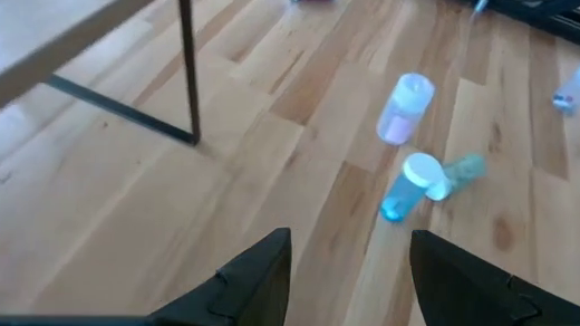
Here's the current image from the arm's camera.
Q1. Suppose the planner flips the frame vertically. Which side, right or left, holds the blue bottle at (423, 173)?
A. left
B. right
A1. B

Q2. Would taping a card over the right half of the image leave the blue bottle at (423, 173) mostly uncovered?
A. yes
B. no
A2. B

